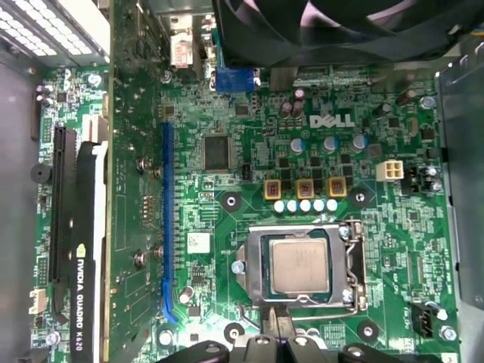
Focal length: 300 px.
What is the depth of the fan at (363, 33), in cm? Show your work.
True span ≈ 9.3 cm
Edge pixels: (220, 33), (466, 33)
Span in the image = 466 − 220 = 246 px
Distance = focal length × true span / span in the image = 300 × 9.3 / 246 = 11.3 cm
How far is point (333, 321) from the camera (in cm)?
16.8
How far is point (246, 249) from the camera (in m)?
0.171
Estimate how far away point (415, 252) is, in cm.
17.1
